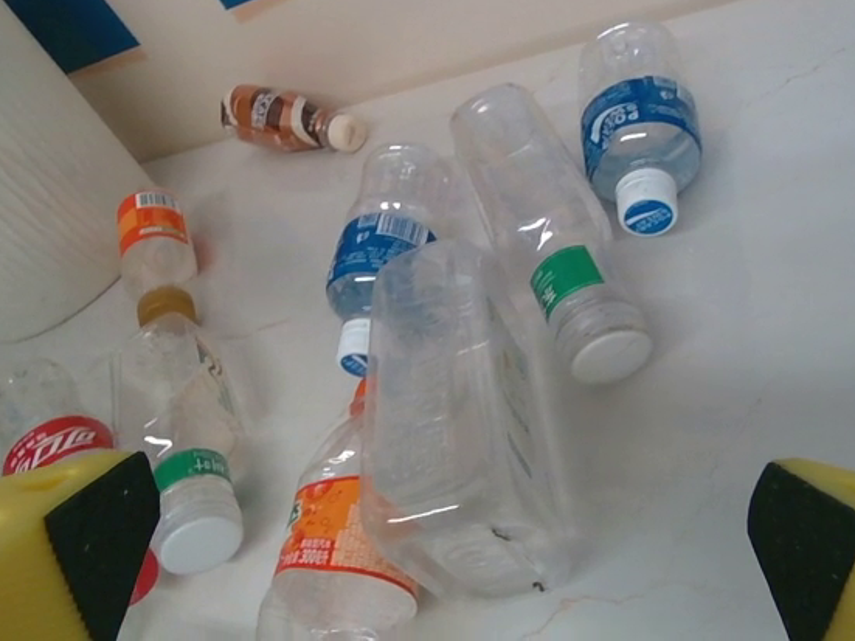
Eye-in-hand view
Scanning the photo from the right edge inward, does the orange-labelled bottle at (331, 556) show up earlier than the green-banded bottle at (564, 270)?
(A) no
(B) yes
-> A
If the robot was trying to centre the green-banded bottle at (564, 270), did its aim overshoot to the left?
(A) no
(B) yes
-> B
Sweeping your gaze up the frame from its lower edge, which would you notice first, the orange-labelled bottle at (331, 556) or the green-banded bottle at (564, 270)?
(A) the orange-labelled bottle
(B) the green-banded bottle
-> A
